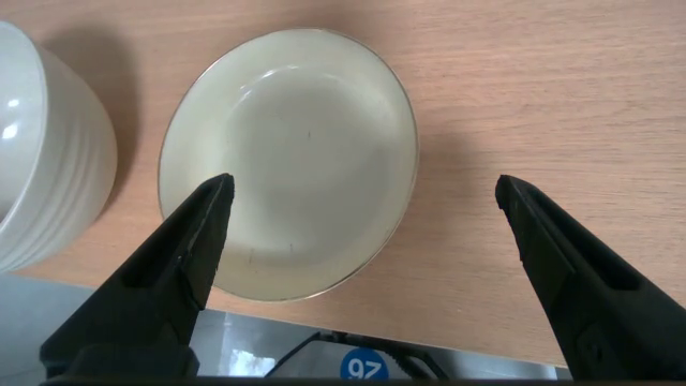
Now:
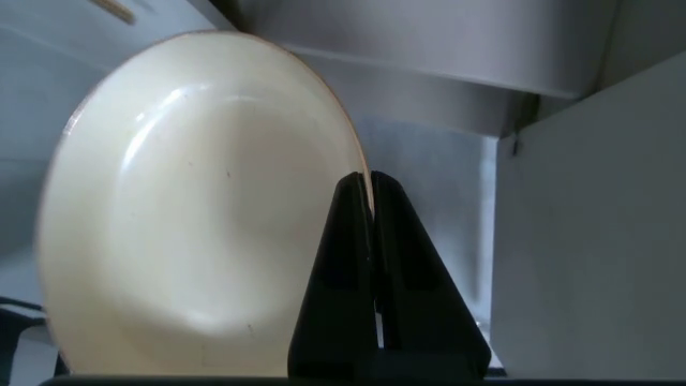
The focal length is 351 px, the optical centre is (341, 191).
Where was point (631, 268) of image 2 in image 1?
out of view
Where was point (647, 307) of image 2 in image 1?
out of view
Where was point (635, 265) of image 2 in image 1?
out of view
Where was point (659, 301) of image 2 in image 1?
out of view
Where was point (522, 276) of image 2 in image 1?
out of view
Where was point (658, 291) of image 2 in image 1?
out of view
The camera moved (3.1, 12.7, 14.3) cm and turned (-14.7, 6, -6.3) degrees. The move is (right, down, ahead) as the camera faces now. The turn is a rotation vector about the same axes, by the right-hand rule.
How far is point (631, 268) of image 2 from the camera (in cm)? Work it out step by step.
Same point in image 1: out of view, so can't triangulate
Depth ≈ 29.3 cm
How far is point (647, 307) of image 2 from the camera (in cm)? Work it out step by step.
Same point in image 1: out of view, so can't triangulate
Depth ≈ 27.1 cm
